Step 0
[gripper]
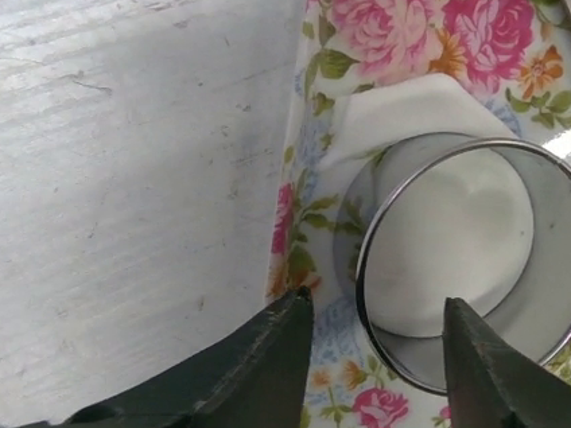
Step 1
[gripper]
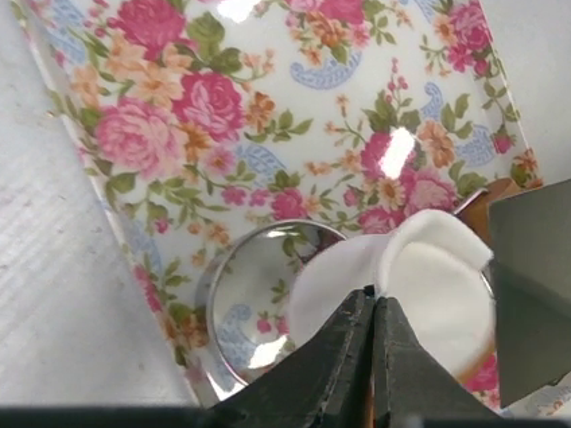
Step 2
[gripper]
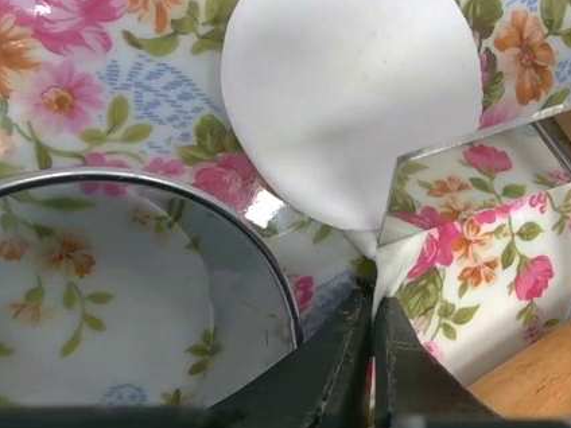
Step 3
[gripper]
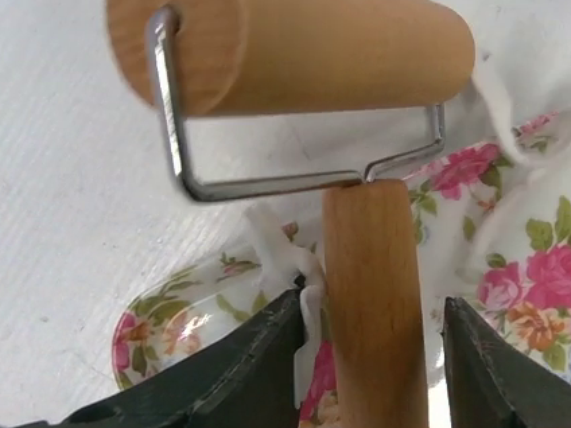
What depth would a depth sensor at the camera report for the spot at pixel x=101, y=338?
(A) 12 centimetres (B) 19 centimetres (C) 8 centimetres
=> B
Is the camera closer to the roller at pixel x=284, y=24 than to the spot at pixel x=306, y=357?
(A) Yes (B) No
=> A
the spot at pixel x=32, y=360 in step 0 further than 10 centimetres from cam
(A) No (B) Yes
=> B
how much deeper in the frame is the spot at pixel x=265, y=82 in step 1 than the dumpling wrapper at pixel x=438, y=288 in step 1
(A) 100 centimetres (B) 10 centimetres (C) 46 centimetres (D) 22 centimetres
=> B
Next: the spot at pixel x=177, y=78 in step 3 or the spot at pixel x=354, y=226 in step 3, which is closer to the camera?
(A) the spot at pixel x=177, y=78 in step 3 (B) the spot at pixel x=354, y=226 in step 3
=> A
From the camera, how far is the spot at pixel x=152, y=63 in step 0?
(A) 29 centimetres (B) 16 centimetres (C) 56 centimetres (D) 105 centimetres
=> B
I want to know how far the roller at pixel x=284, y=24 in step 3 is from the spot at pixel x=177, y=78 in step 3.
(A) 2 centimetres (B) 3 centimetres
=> A
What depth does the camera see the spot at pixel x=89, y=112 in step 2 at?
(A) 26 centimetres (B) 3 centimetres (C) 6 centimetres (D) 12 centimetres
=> D
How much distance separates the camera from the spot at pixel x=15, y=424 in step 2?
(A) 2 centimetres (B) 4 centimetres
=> B
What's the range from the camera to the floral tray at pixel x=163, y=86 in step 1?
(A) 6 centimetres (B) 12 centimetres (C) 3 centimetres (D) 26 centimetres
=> D
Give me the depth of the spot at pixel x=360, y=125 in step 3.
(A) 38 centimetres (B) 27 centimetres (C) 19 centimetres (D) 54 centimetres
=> C
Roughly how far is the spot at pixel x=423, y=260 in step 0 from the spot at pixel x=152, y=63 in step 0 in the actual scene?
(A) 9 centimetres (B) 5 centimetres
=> A
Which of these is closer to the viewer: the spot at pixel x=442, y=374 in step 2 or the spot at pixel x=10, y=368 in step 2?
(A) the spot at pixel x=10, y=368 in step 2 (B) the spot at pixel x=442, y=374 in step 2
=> B
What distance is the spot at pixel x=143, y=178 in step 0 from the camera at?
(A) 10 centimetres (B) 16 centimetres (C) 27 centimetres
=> B
